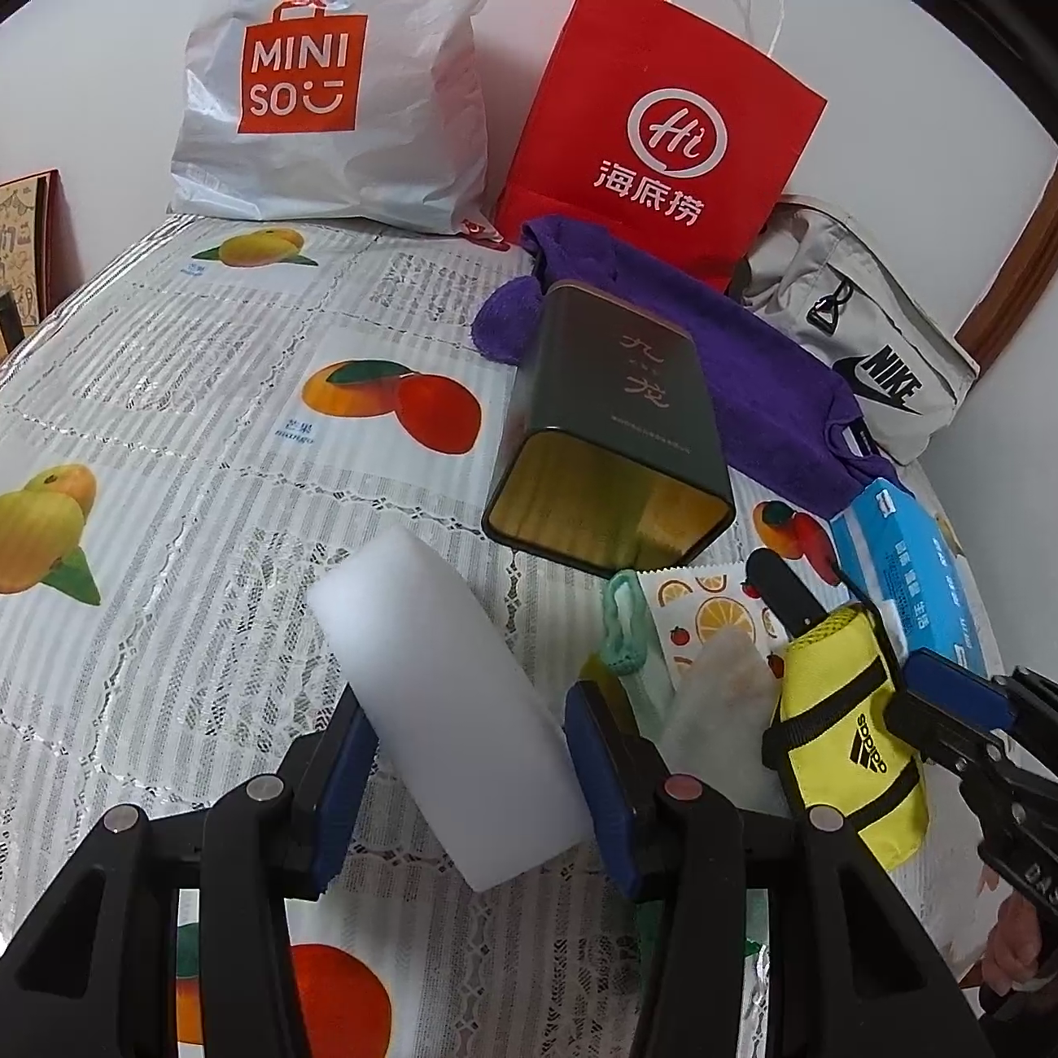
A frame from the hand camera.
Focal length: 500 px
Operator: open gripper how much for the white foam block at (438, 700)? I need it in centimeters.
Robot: 3.4 centimeters.
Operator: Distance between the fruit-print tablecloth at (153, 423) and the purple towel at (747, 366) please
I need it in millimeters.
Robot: 433 millimeters.
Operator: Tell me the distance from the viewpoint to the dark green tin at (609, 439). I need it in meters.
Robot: 0.147 meters.
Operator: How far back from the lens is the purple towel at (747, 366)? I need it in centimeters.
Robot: 36.0 centimeters.
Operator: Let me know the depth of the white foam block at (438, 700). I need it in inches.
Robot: 3.9 inches.
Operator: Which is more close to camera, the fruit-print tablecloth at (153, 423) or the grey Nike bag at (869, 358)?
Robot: The fruit-print tablecloth.
